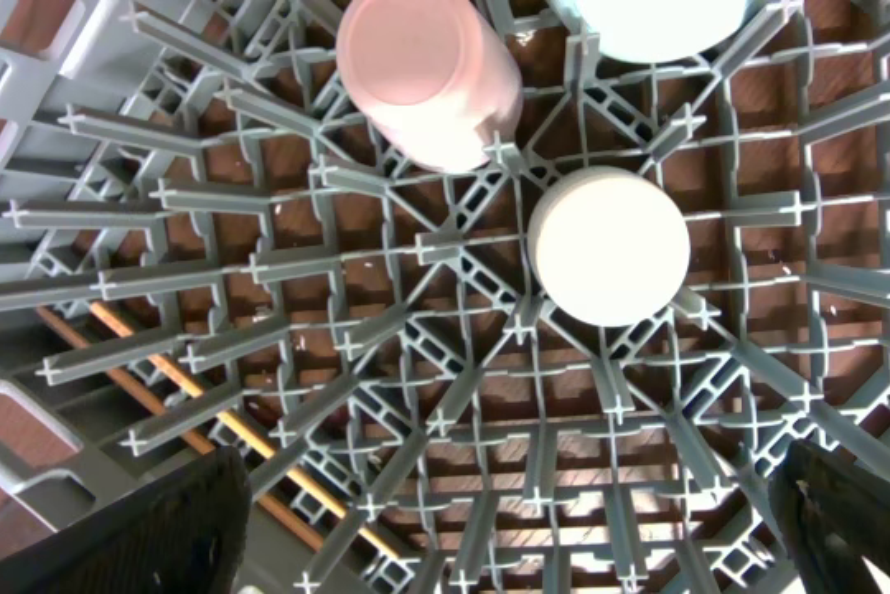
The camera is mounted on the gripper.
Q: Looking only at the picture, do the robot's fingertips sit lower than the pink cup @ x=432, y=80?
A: Yes
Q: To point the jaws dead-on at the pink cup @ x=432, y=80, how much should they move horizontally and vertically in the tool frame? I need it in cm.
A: Left 2.6 centimetres and up 6.2 centimetres
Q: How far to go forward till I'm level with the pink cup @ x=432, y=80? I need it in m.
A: 0.136 metres
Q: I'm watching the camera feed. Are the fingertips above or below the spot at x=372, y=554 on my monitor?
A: Above
